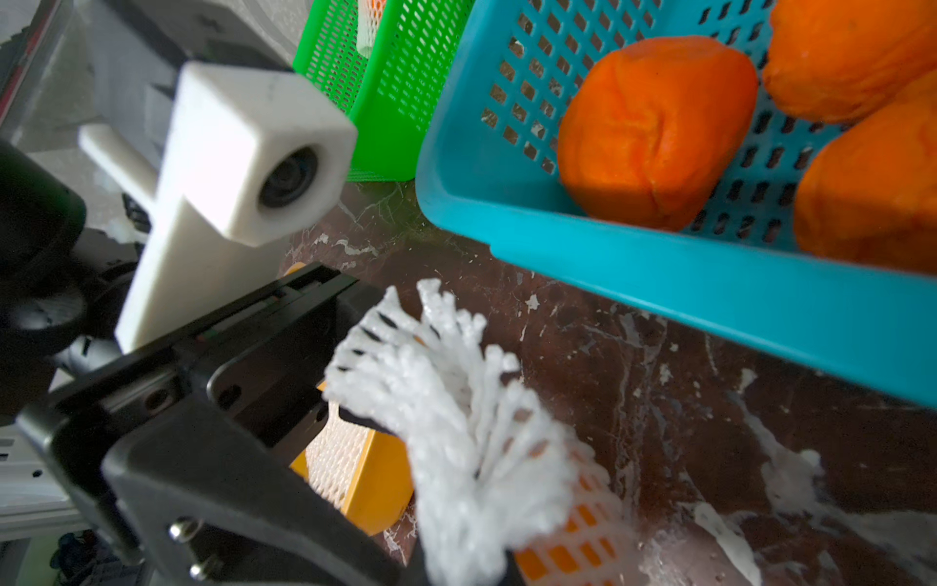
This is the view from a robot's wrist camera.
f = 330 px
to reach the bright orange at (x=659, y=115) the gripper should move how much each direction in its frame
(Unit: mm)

70 mm to the right, 89 mm up and 69 mm forward to get there.

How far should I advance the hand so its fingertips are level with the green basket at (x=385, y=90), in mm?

That'd be 241 mm.

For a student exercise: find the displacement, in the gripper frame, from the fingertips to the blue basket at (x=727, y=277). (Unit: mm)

Head 51 mm to the right, 62 mm up and 4 mm back.

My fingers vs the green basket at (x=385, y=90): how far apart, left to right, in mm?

60 mm to the left, roughly.

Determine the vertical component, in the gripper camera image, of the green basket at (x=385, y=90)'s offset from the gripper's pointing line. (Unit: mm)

106 mm up.

